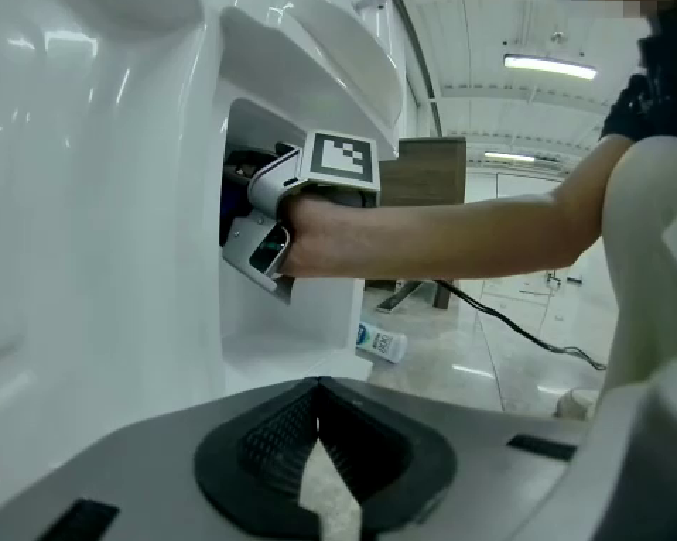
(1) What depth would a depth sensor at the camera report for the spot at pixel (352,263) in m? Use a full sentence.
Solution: Looking through the camera, the spot at pixel (352,263) is about 0.167 m away.
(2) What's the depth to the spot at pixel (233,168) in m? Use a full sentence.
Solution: The z-distance from the camera to the spot at pixel (233,168) is 0.171 m.
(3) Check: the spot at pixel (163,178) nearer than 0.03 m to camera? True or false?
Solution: false
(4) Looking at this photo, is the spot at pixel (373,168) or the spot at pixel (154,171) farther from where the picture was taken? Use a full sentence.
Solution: Out of the spot at pixel (373,168) and the spot at pixel (154,171), the one further from the camera is the spot at pixel (373,168).
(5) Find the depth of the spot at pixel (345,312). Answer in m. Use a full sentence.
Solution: From the look of it, the spot at pixel (345,312) is 0.340 m from the camera.
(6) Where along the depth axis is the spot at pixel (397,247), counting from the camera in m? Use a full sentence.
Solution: Along the camera's viewing axis, the spot at pixel (397,247) is 0.165 m out.
